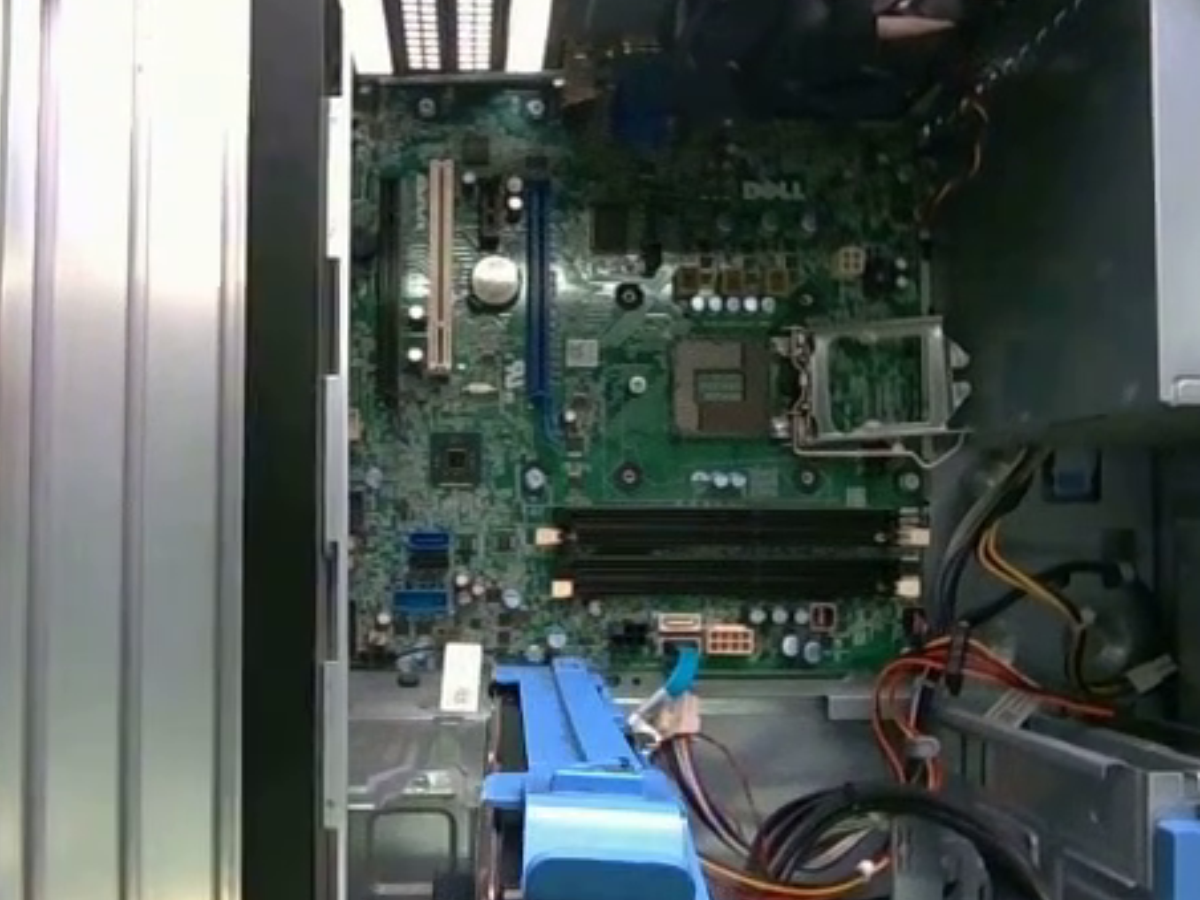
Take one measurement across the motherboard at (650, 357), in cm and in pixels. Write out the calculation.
Physical size ≈ 22.4 cm
Opposite edges: (642, 681), (656, 150)
Size in pixels = √((656 - 642)² + (681 - 150)²) = 531 px
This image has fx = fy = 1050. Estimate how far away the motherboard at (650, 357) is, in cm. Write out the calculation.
Distance from the camera = focal length × physical size / size in pixels = 1050 × 22.4 / 531 = 44.3 cm
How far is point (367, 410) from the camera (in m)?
0.433
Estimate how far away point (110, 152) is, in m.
0.450
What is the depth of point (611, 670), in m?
0.436
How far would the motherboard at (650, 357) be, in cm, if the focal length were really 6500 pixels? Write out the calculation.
Distance from the camera = focal length × physical size / size in pixels = 6500 × 22.4 / 531 = 274.2 cm
